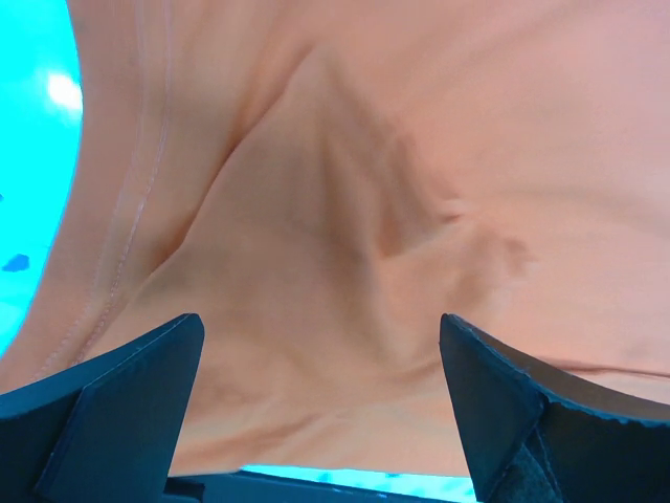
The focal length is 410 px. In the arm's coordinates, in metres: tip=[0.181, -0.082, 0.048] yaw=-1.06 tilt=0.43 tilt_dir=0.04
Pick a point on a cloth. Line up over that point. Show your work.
Cloth: pixel (319, 177)
Where the gripper would land: (303, 267)
Gap right in the picture ≈ 0.008 m
Gap up in the picture ≈ 0.041 m
Picture right, in the arm's axes = (cos(yaw), sin(yaw)) = (cos(-1.06), sin(-1.06)) = (0.489, -0.872)
Picture up, in the arm's axes = (-sin(yaw), cos(yaw)) = (0.872, 0.489)
Move = gap right × picture right + gap up × picture up = 0.008 × (0.489, -0.872) + 0.041 × (0.872, 0.489) = (0.040, 0.013) m
Target = tip + move = (0.181, -0.082) + (0.040, 0.013) = (0.221, -0.069) m
Length of the move = √(0.040² + 0.013²) = 0.042 m
Already lined up (within 0.02 m)? 0.042 ≥ 0.02, so no
